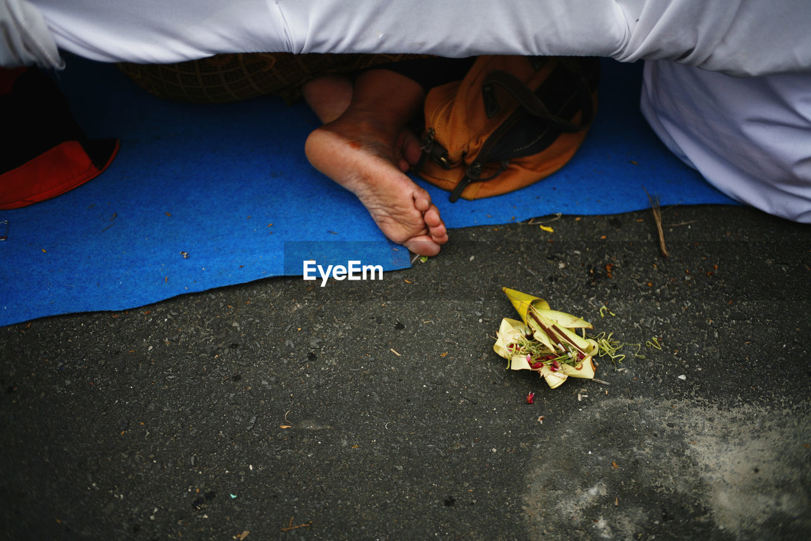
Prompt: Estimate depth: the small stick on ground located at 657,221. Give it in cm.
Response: 77.0 centimeters.

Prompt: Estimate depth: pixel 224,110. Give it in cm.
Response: 88.4 centimeters.

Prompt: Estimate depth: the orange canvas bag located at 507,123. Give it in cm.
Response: 74.4 centimeters.

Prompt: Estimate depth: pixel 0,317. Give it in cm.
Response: 66.8 centimeters.

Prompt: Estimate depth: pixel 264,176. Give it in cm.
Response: 80.7 centimeters.

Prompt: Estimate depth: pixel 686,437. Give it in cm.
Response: 60.6 centimeters.

